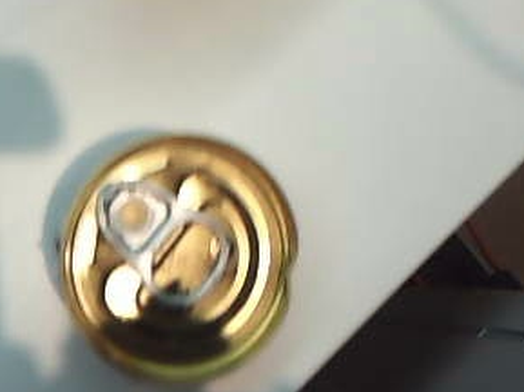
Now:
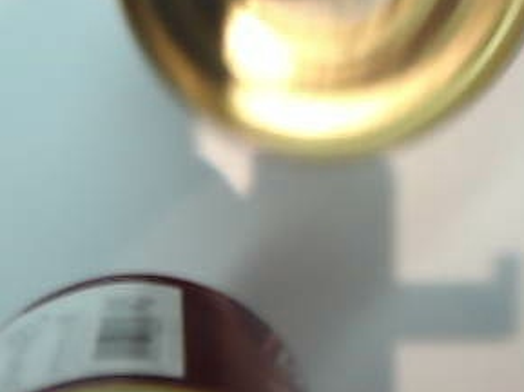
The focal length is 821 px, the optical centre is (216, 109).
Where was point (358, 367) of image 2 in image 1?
hidden
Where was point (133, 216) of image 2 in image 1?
[35, 5]
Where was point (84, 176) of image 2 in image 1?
out of view
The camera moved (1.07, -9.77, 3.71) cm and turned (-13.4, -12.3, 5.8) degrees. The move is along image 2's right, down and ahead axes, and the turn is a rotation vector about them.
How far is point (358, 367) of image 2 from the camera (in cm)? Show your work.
Same point in image 1: hidden, so can't triangulate
Estimated depth ≈ 18.1 cm
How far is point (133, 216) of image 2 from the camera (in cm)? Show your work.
Same point in image 1: (35, 5)
Lens distortion: small
Without the rotation = (35, 5) rotated by (13.4, 12.3, -5.8) degrees = (190, -184)
Disparity in y = -184 - 216 = -400 px
Pixels from centre = -184 - 109 = -293 px
Depth = (focal length * move down - pixels from centre * move ahead) / disparity = (821 * (-9.77) - (-293) * 3.71) / (-400) = (-8021.17 - (-1087.03)) / (-400) = -6934.14 / (-400) = 17.3 cm
